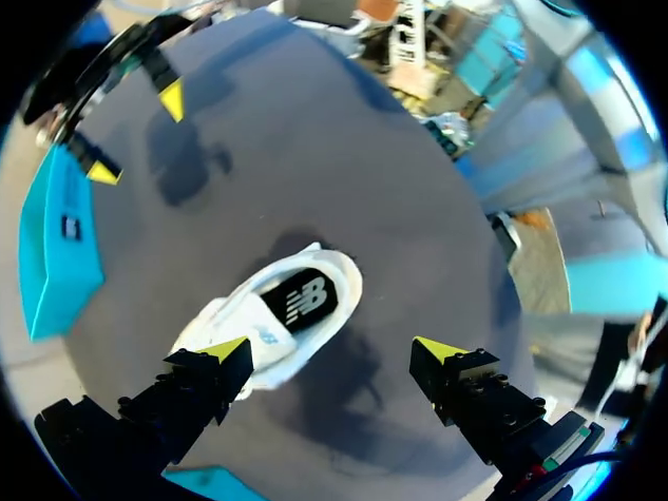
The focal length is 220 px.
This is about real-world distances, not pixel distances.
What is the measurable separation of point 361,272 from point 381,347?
0.108 metres

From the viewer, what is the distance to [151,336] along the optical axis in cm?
24.1

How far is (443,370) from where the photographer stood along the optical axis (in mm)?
70

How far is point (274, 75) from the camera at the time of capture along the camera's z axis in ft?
1.058

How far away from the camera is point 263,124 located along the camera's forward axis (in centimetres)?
30.4

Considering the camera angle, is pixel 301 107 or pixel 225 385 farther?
pixel 301 107

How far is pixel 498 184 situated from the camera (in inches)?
19.94

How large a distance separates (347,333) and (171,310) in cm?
25.6

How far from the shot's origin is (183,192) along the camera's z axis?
277 millimetres

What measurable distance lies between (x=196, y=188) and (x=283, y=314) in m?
0.228

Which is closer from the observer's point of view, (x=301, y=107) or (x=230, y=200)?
(x=230, y=200)

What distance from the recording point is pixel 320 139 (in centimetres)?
31.0

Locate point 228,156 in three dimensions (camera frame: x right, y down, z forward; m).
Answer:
(-0.160, -0.144, 0.291)

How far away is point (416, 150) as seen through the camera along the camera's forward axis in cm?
32.7

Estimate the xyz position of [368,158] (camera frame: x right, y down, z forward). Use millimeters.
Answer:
(52, -138, 314)

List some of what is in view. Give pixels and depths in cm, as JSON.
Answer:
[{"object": "table", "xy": [366, 156], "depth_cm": 31.4}]

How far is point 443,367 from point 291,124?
0.358m

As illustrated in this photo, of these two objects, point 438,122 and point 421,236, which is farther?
point 438,122
